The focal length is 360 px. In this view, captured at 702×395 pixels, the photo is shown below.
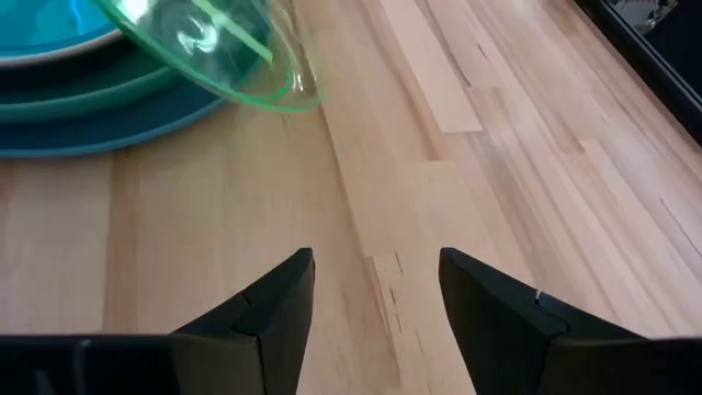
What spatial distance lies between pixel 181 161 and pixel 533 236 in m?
0.243

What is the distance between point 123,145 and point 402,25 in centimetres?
27.5

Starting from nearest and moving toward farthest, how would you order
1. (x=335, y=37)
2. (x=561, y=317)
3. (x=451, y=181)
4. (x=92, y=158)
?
(x=561, y=317) < (x=92, y=158) < (x=451, y=181) < (x=335, y=37)

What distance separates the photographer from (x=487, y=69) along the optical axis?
34.8 centimetres

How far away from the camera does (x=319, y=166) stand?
0.240 metres

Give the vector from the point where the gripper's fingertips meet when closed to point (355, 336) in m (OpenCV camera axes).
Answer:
(-0.007, 0.054, 0.080)

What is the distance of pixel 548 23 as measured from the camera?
426mm

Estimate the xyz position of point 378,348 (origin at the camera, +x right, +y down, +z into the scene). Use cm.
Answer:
(1.5, 7.9, 18.9)

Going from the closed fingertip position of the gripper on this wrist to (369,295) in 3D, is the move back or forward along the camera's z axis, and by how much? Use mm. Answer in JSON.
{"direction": "forward", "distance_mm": 93}

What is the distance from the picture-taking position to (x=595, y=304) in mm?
237

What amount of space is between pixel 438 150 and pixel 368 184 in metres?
0.071

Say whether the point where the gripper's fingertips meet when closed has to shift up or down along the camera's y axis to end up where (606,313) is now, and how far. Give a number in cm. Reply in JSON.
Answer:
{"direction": "down", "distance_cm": 5.8}

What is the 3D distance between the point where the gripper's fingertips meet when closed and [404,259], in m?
0.114

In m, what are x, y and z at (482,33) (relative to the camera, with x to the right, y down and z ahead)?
(0.142, -0.179, 0.380)

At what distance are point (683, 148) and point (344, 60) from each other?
356 millimetres

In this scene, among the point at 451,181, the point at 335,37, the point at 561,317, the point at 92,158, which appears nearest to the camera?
the point at 561,317

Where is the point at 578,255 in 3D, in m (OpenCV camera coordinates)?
(0.166, 0.040, 0.255)

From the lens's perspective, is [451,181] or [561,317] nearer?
[561,317]

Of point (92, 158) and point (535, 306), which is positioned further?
point (92, 158)

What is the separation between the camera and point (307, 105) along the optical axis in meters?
0.266

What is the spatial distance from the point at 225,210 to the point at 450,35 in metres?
0.292

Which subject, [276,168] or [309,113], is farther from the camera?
[309,113]

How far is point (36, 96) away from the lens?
187 mm

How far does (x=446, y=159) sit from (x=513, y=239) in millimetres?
75

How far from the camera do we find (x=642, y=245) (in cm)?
27.6

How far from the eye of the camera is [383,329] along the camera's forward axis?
194mm

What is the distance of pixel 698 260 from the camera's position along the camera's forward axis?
28.2cm
